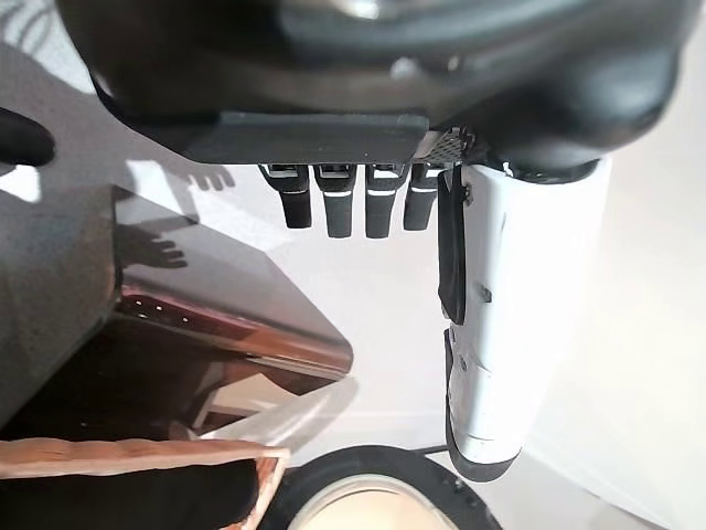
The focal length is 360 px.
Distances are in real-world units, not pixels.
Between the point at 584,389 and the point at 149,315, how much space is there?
1409mm

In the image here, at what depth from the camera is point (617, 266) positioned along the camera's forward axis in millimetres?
1202

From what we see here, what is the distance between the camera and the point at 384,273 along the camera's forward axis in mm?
933

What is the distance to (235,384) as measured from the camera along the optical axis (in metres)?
0.39

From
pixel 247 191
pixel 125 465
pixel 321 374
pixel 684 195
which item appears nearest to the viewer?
pixel 125 465

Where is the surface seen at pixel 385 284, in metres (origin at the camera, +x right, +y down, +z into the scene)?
(0.063, 0.064, 0.943)

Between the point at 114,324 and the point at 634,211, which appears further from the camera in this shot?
the point at 634,211

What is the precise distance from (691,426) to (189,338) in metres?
1.35

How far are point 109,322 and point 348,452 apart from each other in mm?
444

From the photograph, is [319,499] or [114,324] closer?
[114,324]

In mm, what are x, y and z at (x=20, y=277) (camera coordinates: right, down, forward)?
(-477, 25, 507)

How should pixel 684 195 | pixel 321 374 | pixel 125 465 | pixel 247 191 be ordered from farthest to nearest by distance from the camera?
pixel 684 195
pixel 247 191
pixel 321 374
pixel 125 465

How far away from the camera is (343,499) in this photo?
498mm

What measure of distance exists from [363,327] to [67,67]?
736 millimetres

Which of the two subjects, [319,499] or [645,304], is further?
[645,304]

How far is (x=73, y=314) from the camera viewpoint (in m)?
0.55

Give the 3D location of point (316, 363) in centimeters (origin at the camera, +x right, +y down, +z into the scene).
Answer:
(-4.9, 11.3, 39.4)

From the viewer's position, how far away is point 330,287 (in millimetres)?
839

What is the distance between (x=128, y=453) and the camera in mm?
247

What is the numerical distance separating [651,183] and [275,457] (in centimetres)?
134.7

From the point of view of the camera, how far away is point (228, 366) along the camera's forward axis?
34.5 centimetres

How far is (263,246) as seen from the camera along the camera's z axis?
28.30 inches

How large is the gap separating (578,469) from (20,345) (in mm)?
1546
